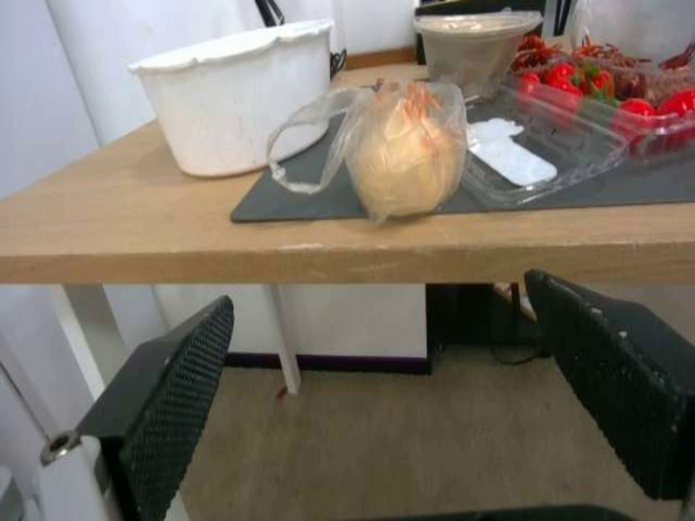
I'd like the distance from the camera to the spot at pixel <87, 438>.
6.6cm.
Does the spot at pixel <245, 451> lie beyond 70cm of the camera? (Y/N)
Y.
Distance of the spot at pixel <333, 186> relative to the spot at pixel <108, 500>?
26.2cm.
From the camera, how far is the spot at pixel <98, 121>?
102.6cm.
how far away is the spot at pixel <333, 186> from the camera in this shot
31.0cm.
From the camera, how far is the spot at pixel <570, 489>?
79.4cm.
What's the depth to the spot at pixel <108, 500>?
6.5cm.
